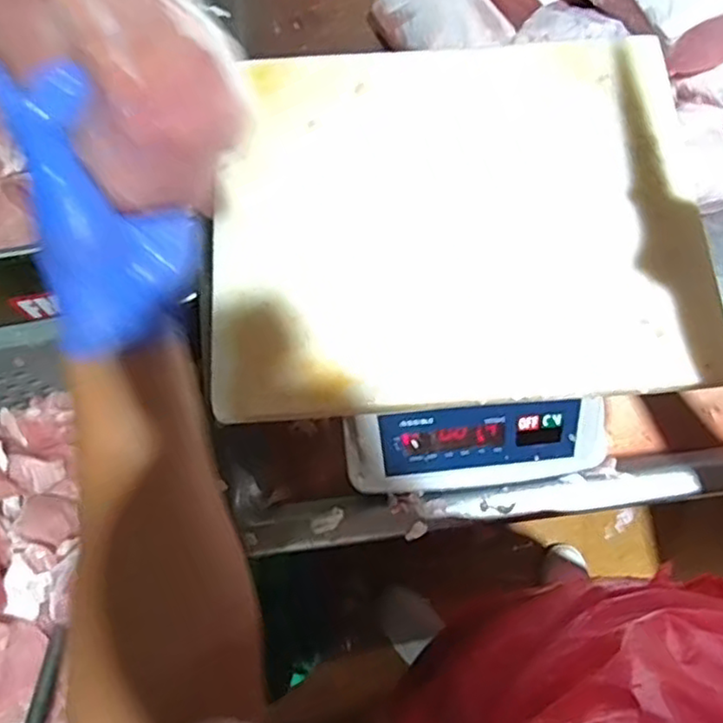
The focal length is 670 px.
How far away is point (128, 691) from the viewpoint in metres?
0.304

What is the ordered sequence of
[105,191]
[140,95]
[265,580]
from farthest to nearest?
[265,580]
[105,191]
[140,95]

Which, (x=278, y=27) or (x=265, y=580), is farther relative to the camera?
(x=265, y=580)

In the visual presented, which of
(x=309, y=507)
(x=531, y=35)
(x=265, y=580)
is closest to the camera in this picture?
(x=309, y=507)

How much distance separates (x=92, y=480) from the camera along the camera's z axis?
0.334 m

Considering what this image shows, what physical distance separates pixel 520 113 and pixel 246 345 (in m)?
0.293

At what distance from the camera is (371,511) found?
61.0 centimetres

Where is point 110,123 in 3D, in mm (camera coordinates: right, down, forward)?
(-110, -106, 307)

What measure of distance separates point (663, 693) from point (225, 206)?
43.8cm

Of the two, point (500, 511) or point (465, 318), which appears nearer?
point (465, 318)

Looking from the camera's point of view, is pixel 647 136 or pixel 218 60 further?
pixel 647 136

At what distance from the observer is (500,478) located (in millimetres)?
599

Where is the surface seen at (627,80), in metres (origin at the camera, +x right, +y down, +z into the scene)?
(0.218, -0.230, 0.528)

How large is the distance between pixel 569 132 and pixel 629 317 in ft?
0.551

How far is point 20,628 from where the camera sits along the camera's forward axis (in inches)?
19.94

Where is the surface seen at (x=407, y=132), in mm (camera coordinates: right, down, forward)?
(40, -189, 548)

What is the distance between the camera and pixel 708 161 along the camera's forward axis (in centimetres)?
63.7

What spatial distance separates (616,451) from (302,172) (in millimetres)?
383

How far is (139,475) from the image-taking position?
33.7 cm

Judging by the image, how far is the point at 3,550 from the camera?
52.6cm

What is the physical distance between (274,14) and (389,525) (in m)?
0.608

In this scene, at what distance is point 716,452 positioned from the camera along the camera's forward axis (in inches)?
23.96

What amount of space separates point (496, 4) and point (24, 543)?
69.0cm
